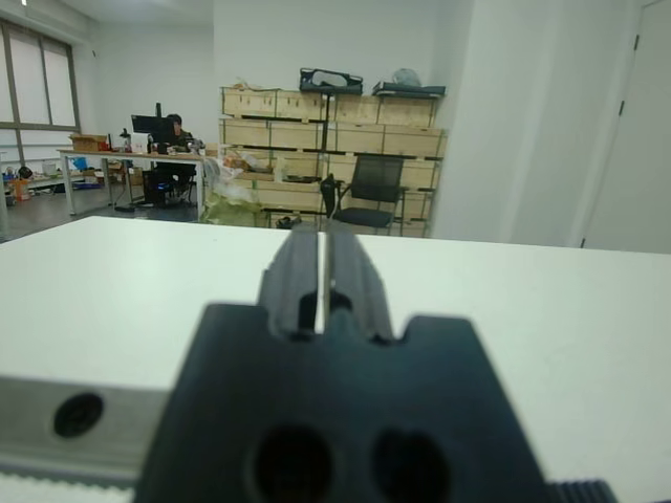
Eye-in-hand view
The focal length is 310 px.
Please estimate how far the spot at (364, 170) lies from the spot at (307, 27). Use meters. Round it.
1.5

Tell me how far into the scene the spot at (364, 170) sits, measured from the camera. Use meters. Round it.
2.1

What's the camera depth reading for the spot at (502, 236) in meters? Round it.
2.1

